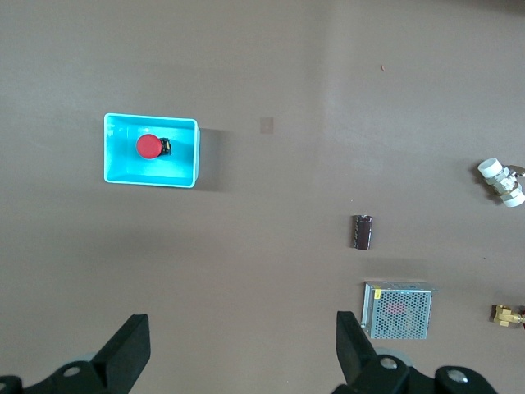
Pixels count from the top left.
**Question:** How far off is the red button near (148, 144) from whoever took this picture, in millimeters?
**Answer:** 493 mm

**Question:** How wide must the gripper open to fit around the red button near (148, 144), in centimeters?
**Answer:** 3.9 cm

